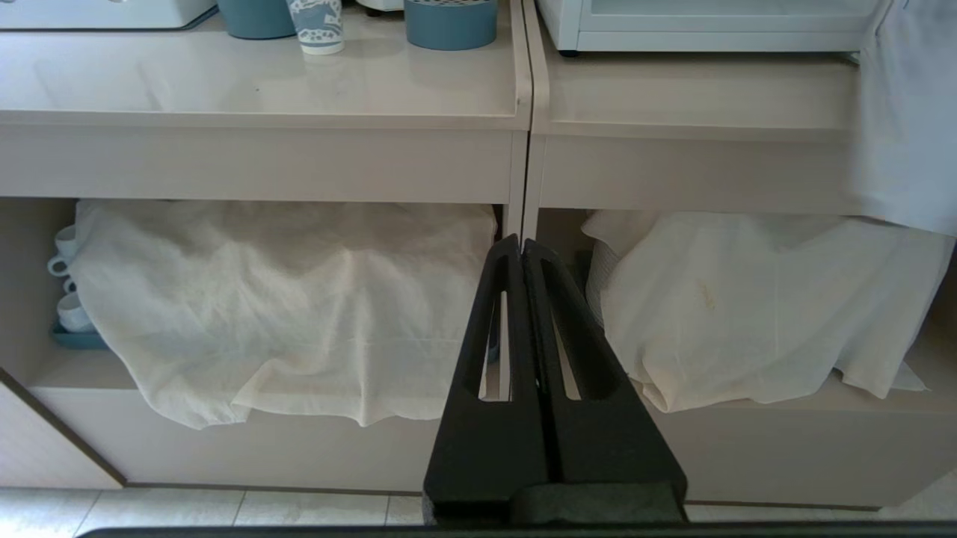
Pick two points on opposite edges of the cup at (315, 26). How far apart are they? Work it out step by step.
Real size ~ 5.4 cm
Edge pixels: (295, 28), (342, 25)
Size in the image = sqrt((342 - 295)**2 + (28 - 25)**2) = 47 px
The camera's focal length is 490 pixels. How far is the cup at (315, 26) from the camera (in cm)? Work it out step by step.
Depth = focal length * real size / size in the image = 490 * 5.4 / 47 = 56.3 cm
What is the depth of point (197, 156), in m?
0.493
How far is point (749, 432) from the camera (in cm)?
83.8
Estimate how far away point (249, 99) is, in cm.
48.5
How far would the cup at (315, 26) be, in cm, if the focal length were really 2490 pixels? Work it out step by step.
Depth = focal length * real size / size in the image = 2490 * 5.4 / 47 = 286.1 cm
